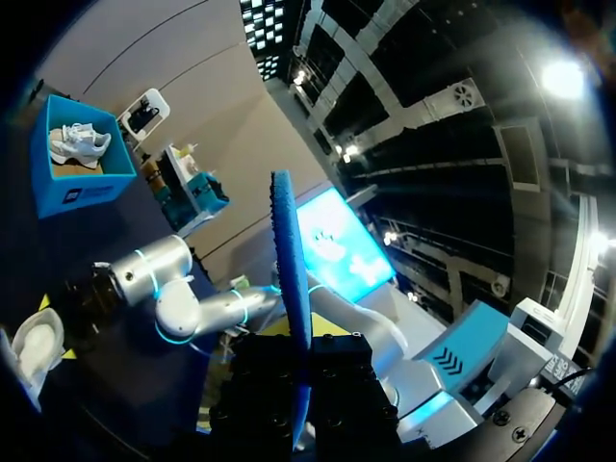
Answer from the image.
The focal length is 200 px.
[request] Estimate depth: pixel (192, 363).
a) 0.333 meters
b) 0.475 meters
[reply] b)
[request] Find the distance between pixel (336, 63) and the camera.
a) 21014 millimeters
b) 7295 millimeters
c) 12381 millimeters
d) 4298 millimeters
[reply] d)
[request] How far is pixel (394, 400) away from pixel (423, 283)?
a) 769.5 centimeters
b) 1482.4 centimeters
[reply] a)
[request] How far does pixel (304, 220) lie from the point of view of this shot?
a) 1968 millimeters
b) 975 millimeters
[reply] a)
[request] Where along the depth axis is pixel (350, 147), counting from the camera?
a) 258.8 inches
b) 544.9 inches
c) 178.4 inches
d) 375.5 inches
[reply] a)
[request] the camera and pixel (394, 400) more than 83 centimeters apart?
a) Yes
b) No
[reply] b)
